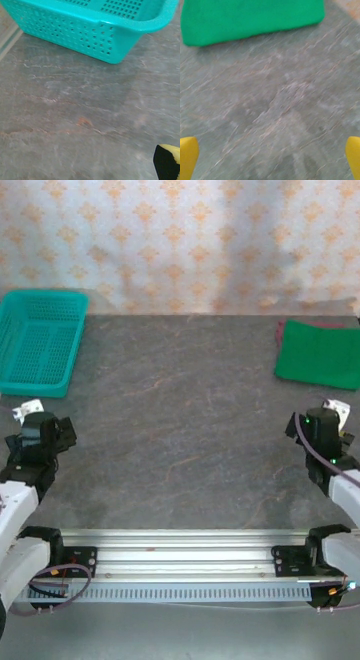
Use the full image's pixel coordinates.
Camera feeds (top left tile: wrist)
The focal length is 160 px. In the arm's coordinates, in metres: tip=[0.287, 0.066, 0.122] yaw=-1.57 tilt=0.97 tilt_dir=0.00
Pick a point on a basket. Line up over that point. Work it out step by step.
Basket: at (85, 31)
Where the gripper would land: (74, 170)
Gap right in the image ≈ 0.017 m
Gap up in the image ≈ 0.155 m
Image right, in the arm's axes = (cos(yaw), sin(yaw)) = (cos(-1.57), sin(-1.57)) = (0.001, -1.000)
Image up, in the arm's axes = (-sin(yaw), cos(yaw)) = (1.000, 0.001)
Move = gap right × image right + gap up × image up = 0.017 × (0.001, -1.000) + 0.155 × (1.000, 0.001) = (0.155, -0.017) m
Goal = tip + move = (0.287, 0.066) + (0.155, -0.017) = (0.442, 0.049) m
Length of the move = √(0.155² + (-0.017)²) = 0.156 m
Lined up already (within 0.02 m)? 0.156 ≥ 0.02, so no
